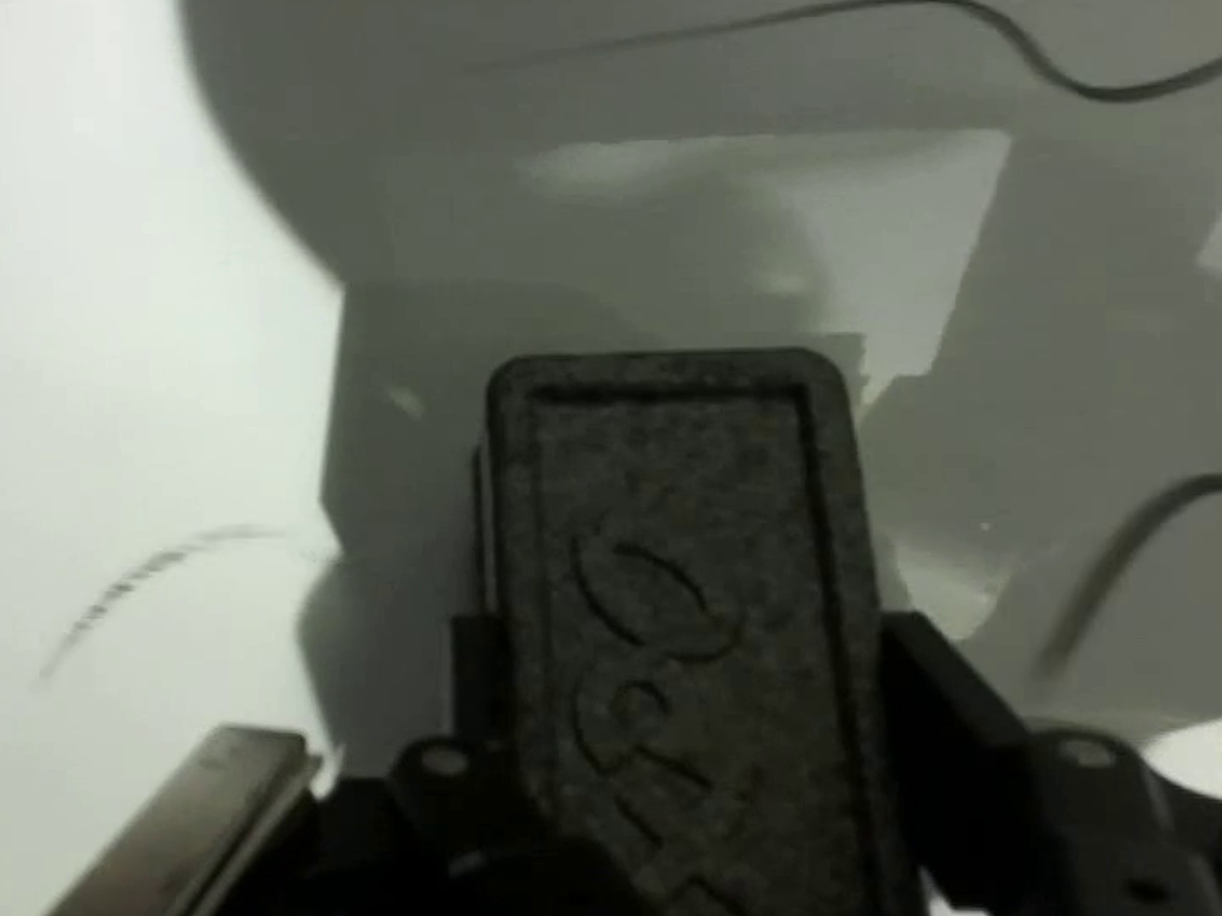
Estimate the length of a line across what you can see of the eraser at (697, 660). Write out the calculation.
True size: about 4.6 cm
Opposite edges: (506, 689), (877, 633)
Size in pixels = sqrt((877 - 506)^2 + (689 - 633)^2) = 375 px
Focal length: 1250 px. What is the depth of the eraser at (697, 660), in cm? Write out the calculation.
Depth = focal length * true size / size in pixels = 1250 * 4.6 / 375 = 15.3 cm
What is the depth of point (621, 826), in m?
0.145
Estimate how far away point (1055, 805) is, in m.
0.115
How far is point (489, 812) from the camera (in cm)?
11.3
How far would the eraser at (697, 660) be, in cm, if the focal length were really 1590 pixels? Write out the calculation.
Depth = focal length * true size / size in pixels = 1590 * 4.6 / 375 = 19.5 cm
